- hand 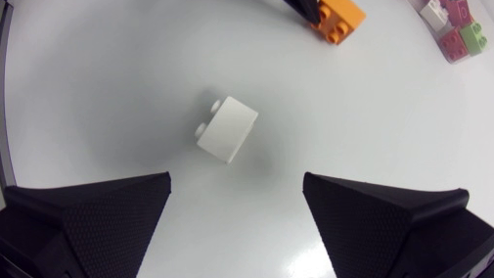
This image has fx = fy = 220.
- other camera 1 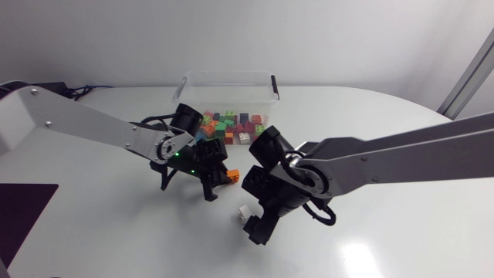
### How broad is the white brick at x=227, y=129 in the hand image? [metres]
0.020 meters

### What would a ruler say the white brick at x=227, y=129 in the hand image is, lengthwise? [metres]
0.031 meters

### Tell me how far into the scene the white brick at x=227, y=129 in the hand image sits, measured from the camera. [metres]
0.115 meters

